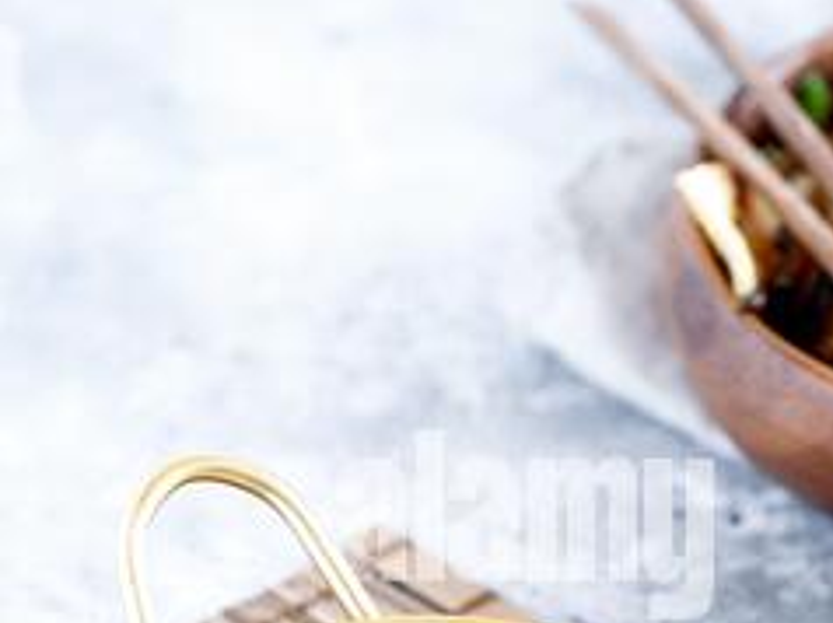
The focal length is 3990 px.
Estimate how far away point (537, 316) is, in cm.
101.3
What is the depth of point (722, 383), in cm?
90.6
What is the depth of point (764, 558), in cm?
93.7
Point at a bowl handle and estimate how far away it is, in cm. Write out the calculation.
Position in the image: (243, 484)
Edge pixels: (124, 586), (316, 523)
Size in pixels = √((316 - 124)² + (586 - 523)²) = 202 px
Actual size ≈ 3.9 cm
Depth = focal length · actual size / size in pixels = 3990 · 3.9 / 202 = 77.0 cm
